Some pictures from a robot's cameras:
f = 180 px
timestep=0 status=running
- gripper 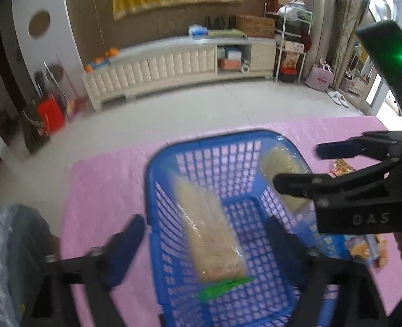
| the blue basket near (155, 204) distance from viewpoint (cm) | 17 |
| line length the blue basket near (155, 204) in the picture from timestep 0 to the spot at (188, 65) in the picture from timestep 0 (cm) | 136 |
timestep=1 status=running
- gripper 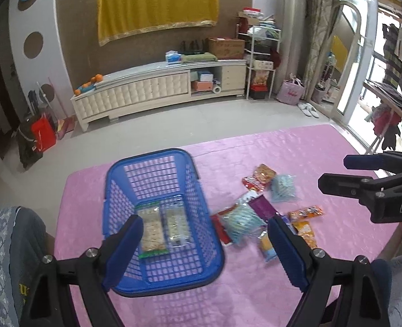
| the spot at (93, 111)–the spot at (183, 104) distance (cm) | 87 |
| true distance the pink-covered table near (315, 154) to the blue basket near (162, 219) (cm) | 53 |
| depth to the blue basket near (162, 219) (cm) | 37 |
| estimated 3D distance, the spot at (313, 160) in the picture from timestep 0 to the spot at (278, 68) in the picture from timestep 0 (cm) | 143 |
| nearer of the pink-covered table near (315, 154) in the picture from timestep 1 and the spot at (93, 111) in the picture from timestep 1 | pink-covered table near (315, 154) in the picture from timestep 1 |
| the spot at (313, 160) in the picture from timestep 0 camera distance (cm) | 33 |
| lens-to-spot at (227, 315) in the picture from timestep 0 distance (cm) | 17 |
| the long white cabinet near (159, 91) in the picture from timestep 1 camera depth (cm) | 144 |
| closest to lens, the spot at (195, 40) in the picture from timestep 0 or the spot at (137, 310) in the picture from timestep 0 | spot at (137, 310) in the picture from timestep 0 |
